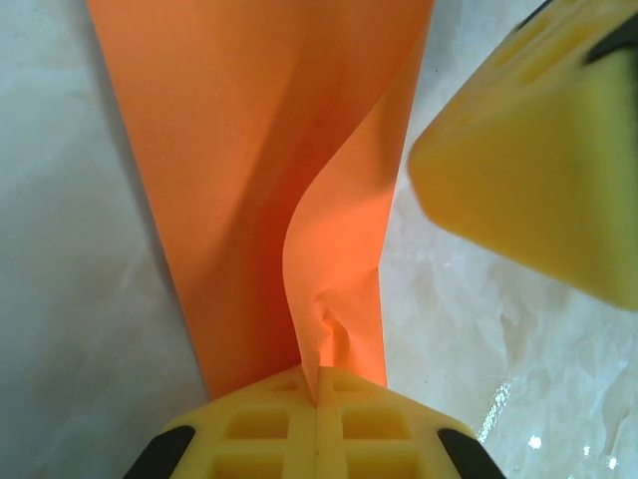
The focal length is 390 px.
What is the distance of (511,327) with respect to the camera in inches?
5.60

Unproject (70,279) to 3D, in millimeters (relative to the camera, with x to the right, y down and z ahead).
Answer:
(-43, 7, 68)

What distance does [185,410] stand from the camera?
0.259 feet

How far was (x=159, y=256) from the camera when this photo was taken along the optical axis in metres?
0.077

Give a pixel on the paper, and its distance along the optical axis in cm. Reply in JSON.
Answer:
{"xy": [250, 170], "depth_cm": 8.4}

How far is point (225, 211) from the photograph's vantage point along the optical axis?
0.081 m

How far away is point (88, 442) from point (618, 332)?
228mm

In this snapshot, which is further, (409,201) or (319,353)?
(409,201)

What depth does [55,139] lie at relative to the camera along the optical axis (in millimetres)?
68

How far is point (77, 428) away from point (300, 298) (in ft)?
0.157

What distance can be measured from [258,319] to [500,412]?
10.4 centimetres

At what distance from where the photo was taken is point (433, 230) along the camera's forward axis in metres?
0.120

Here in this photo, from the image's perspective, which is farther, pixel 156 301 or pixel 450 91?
pixel 450 91

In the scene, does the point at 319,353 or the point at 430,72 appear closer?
the point at 319,353

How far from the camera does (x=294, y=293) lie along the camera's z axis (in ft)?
0.286

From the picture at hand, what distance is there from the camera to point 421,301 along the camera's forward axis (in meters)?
0.117

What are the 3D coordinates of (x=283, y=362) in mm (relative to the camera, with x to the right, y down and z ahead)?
(-7, 27, 89)
